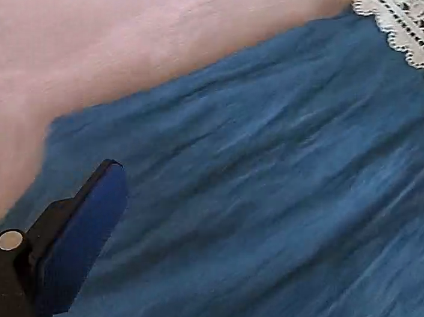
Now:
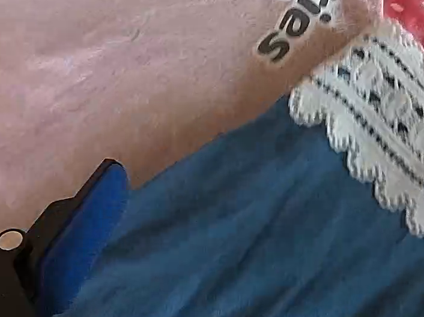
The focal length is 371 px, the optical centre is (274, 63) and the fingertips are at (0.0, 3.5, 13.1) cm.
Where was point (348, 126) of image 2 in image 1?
[389, 20]
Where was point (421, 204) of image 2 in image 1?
out of view
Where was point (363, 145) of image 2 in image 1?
[398, 32]
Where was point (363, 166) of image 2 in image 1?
[398, 44]
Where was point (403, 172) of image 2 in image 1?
out of view
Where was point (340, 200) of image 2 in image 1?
[384, 58]
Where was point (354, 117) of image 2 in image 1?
[393, 16]
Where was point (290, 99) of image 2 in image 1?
[354, 3]
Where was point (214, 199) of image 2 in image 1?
[307, 50]
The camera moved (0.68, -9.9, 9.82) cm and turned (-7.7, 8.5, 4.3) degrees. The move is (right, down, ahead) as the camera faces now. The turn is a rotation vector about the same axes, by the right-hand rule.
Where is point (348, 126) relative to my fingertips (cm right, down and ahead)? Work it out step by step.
Same point in image 1: (389, 20)
Lens distortion: small
Corrected for the turn = (389, 20) rotated by (7.7, -8.5, -4.3) degrees = (328, -36)
Shift in y = -36 - 126 = -162 px
Pixels from centre = -36 - 63 = -99 px
Depth = (focal length * move down - pixels from centre * move ahead) / shift = (371 * (-9.9) - (-99) * 9.82) / (-162) = (-3672.9 - (-972.18)) / (-162) = -2700.72 / (-162) = 16.7 cm
Right of the camera = (x - centre x) * depth / focal length = (348 - 274) * 16.7 / 371 = 3.3 cm
Down from the camera = (y - centre y) * depth / focal length = (126 - 63) * 16.7 / 371 = 2.8 cm
From the fingertips = (right, down, depth) - fingertips = (3.3, 2.8, 16.7) - (0.0, 3.5, 13.1) = (3.3, -0.7, 3.6) cm
Would the fingertips close on that exact spot? no
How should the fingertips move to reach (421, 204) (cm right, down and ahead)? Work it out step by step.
Same point in image 1: out of view, so can't triangulate
Depth by eye ≈ 14.9 cm
Right of the camera ≈ 6.6 cm
Down from the camera ≈ 6.4 cm
From the fingertips = (right, down, depth) - fingertips = (6.6, 6.4, 14.9) - (0.0, 3.5, 13.1) = (6.6, 2.9, 1.8) cm
Would the fingertips close on that exact spot? no
